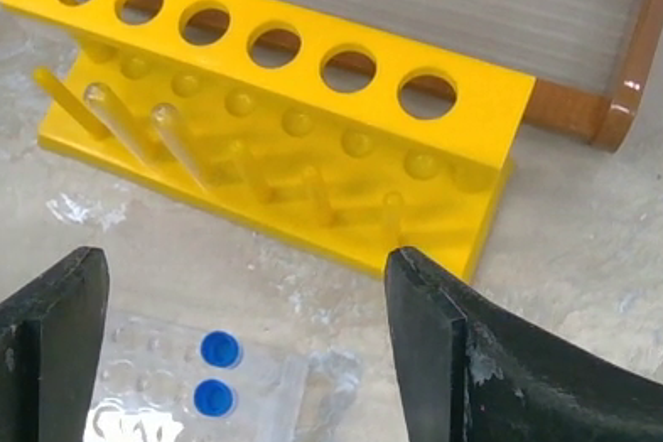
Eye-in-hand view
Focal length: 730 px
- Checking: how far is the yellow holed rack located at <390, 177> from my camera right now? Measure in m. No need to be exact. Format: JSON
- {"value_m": 0.34}
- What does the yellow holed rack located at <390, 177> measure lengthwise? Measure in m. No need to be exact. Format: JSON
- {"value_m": 0.23}
